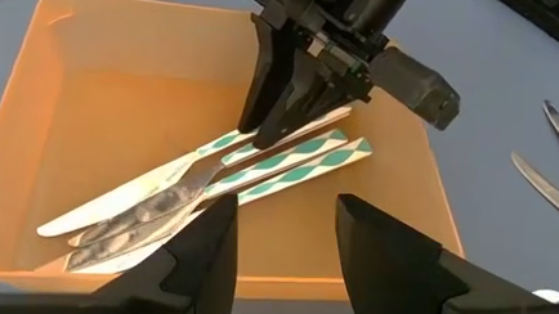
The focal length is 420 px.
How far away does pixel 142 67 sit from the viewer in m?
0.31

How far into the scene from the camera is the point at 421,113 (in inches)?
8.10

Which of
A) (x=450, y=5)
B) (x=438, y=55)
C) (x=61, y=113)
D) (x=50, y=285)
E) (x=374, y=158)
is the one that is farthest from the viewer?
(x=450, y=5)

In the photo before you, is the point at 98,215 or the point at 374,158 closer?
the point at 98,215

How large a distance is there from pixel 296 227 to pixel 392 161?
0.269 feet

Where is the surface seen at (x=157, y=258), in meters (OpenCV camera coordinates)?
(-0.021, 0.017, 0.070)

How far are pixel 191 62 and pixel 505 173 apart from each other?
0.924 feet

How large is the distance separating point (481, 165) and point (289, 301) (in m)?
0.21

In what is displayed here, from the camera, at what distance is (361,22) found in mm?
220

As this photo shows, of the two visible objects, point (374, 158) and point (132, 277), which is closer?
point (132, 277)

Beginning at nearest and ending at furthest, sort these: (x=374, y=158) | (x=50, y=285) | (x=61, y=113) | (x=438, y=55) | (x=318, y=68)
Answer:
(x=50, y=285)
(x=318, y=68)
(x=61, y=113)
(x=374, y=158)
(x=438, y=55)

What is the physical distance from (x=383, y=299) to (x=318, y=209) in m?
0.23

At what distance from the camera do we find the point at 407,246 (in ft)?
0.26

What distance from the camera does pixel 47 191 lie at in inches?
10.20

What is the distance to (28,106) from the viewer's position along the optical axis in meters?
0.24

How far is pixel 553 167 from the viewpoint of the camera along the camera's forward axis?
1.279ft

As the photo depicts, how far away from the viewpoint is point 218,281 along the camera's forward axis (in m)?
0.07

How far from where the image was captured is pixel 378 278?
0.08 meters

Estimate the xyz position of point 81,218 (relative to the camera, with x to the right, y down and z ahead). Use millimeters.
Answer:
(-124, 38, 253)

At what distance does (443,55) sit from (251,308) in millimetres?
310

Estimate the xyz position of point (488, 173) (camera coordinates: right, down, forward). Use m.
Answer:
(0.177, 0.013, 0.368)

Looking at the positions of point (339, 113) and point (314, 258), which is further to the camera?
point (339, 113)

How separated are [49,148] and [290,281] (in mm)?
182
